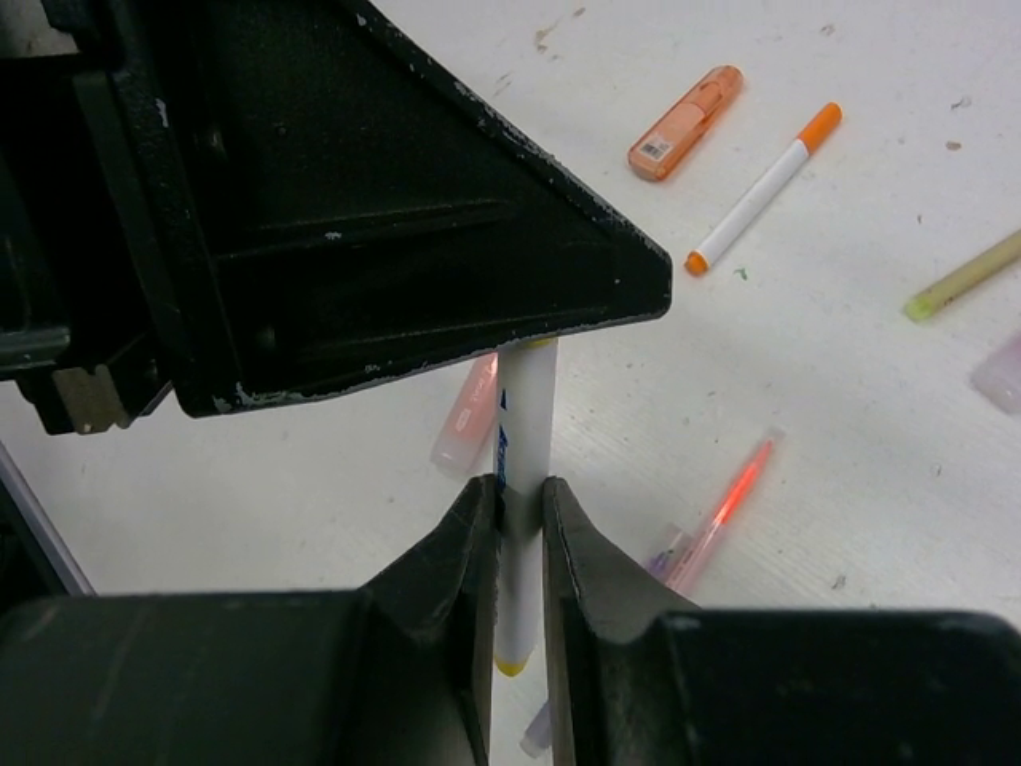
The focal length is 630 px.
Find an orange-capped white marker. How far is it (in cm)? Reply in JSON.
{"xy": [763, 189], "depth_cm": 33.6}
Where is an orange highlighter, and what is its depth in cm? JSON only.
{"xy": [686, 122], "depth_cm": 35.9}
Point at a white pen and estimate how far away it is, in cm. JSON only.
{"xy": [527, 418], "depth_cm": 13.3}
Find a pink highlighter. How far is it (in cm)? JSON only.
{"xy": [466, 415], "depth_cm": 33.5}
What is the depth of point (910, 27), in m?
0.35
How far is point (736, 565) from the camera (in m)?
0.28
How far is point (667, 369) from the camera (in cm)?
32.2
